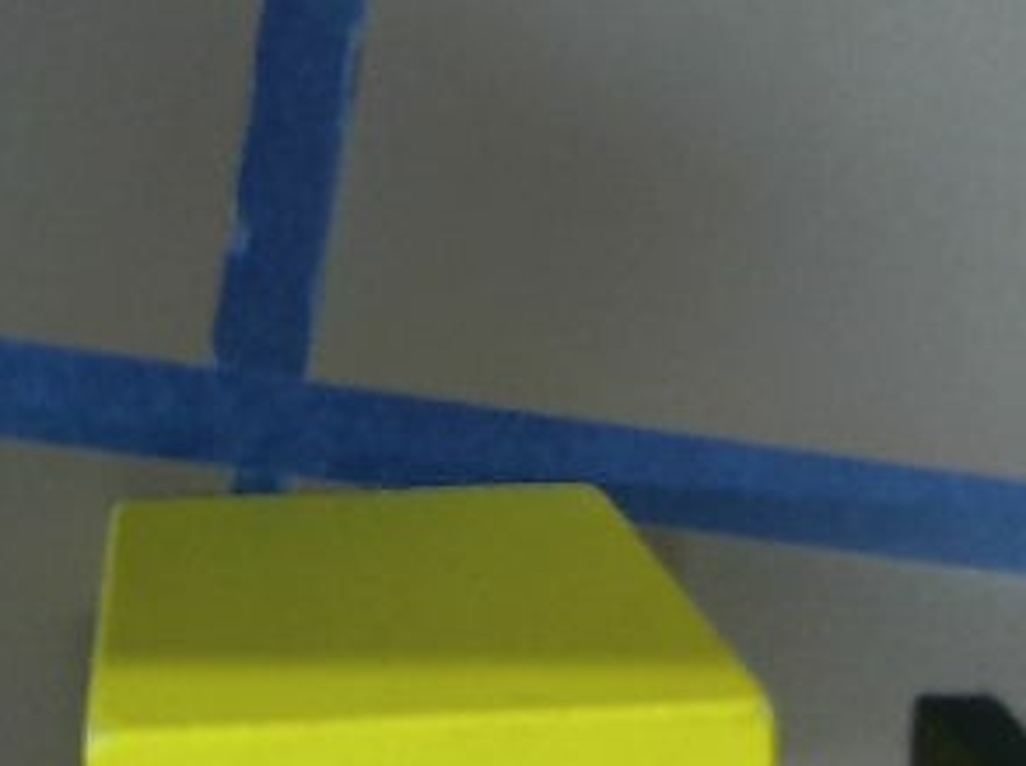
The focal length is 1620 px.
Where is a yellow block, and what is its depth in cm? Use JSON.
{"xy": [428, 739], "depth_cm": 11.4}
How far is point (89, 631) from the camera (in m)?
0.163
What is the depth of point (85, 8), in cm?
15.7
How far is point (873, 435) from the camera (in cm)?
16.6
